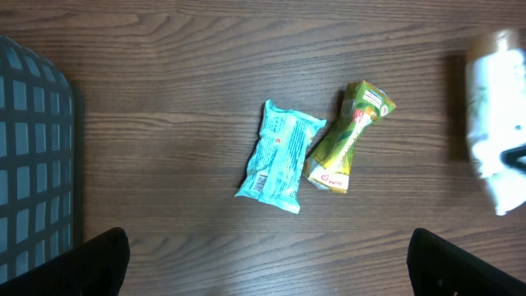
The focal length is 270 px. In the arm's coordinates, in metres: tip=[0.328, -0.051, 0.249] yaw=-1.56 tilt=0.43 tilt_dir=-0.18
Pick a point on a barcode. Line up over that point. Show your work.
Barcode: pixel (261, 180)
Where the gripper would land: (246, 169)
Offset right in the picture ≈ 0.019 m
Offset up in the picture ≈ -0.012 m
Picture right, in the arm's axes = (cos(yaw), sin(yaw)) = (cos(-1.56), sin(-1.56)) = (0.011, -1.000)
Picture up, in the arm's axes = (-sin(yaw), cos(yaw)) = (1.000, 0.011)
Move = offset right * picture right + offset up * picture up = 0.019 * (0.011, -1.000) + (-0.012) * (1.000, 0.011) = (-0.012, -0.019) m
Target = tip + move = (0.328, -0.051) + (-0.012, -0.019) = (0.316, -0.070) m
Length of the move = sqrt((-0.012)^2 + (-0.019)^2) = 0.022 m
Lined up already (within 0.02 m)? 0.022 >= 0.02, so no
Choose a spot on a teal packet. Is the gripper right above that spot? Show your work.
Teal packet: pixel (289, 130)
Where the gripper would land: (246, 169)
Offset right in the picture ≈ 0.052 m
Offset up in the picture ≈ 0.049 m
Picture right, in the arm's axes = (cos(yaw), sin(yaw)) = (cos(-1.56), sin(-1.56)) = (0.011, -1.000)
Picture up, in the arm's axes = (-sin(yaw), cos(yaw)) = (1.000, 0.011)
Move = offset right * picture right + offset up * picture up = 0.052 * (0.011, -1.000) + 0.049 * (1.000, 0.011) = (0.050, -0.051) m
Target = tip + move = (0.328, -0.051) + (0.050, -0.051) = (0.378, -0.102) m
Length of the move = sqrt(0.050^2 + (-0.051)^2) = 0.071 m
Lined up (within 0.02 m)? 0.071 >= 0.02, so no
